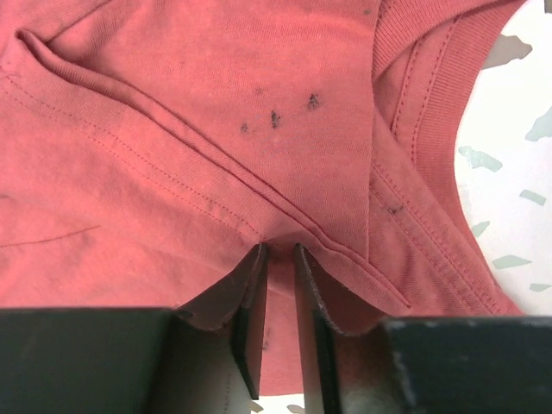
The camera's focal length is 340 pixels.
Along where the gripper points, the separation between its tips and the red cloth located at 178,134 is 3.0 centimeters.
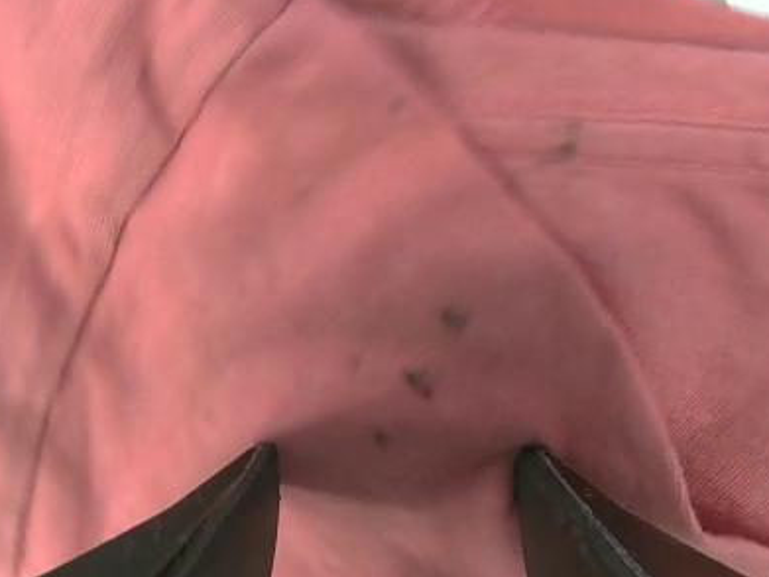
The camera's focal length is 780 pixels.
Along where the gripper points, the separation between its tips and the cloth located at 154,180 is 2.9 centimeters.
